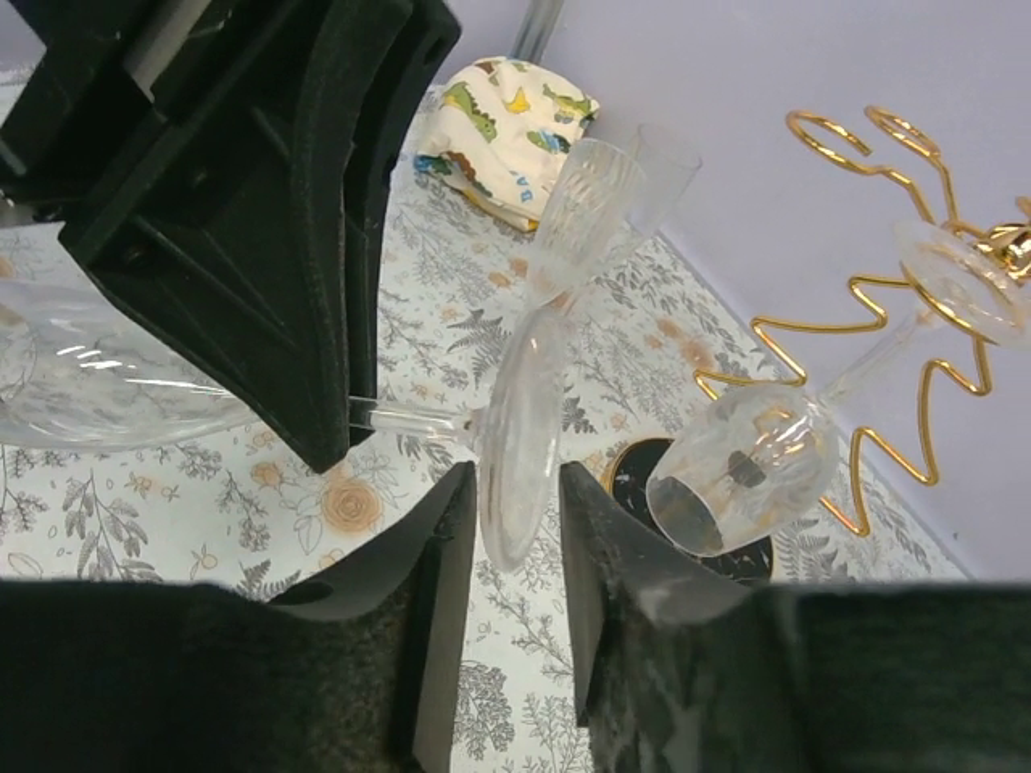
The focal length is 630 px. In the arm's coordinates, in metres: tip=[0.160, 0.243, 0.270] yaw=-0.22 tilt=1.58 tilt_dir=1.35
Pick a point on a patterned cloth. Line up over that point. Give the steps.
Patterned cloth: pixel (227, 508)
Spot straight below the gripper: (340, 725)
Error right in the picture ≈ -0.090 m
Error up in the picture ≈ 0.113 m
Picture right, in the arm's axes = (cos(yaw), sin(yaw)) = (cos(-0.22), sin(-0.22)) = (0.976, -0.218)
Picture up, in the arm's axes = (-sin(yaw), cos(yaw)) = (0.218, 0.976)
Move = error right × picture right + error up × picture up = -0.090 × (0.976, -0.218) + 0.113 × (0.218, 0.976) = (-0.063, 0.130) m
Target = tip + move = (0.160, 0.243) + (-0.063, 0.130) = (0.097, 0.373) m
Distance to move = √((-0.063)² + 0.130²) = 0.144 m
Lined up before moving (within 0.02 m)? 0.144 ≥ 0.02, so no
